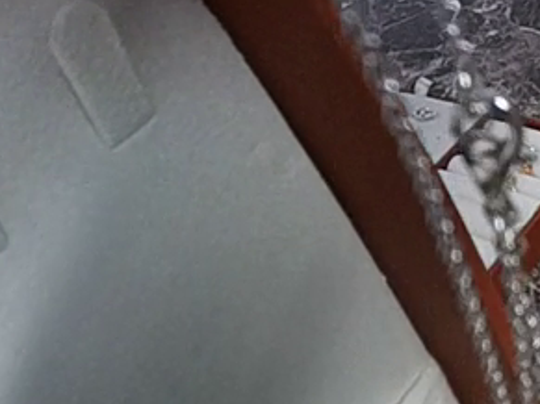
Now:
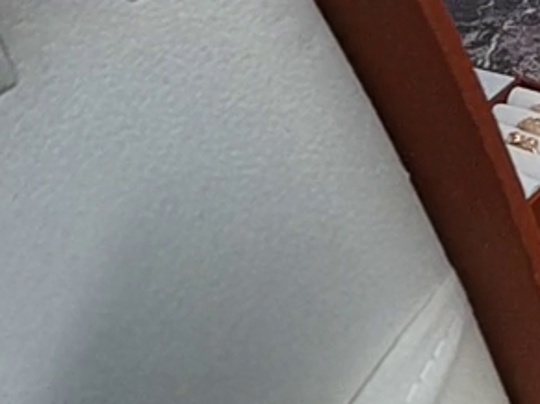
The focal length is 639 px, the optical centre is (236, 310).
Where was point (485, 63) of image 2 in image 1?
[452, 92]
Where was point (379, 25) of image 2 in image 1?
moved
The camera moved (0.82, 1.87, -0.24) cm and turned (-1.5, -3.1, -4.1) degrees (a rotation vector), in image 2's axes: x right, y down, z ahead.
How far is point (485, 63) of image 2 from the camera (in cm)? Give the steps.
In image 1: (452, 92)
Lens distortion: too large to triangulate
Depth by eye ≈ 34.8 cm
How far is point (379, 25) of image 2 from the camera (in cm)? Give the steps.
In image 1: it moved, so can't triangulate
Depth by eye ≈ 7.9 cm
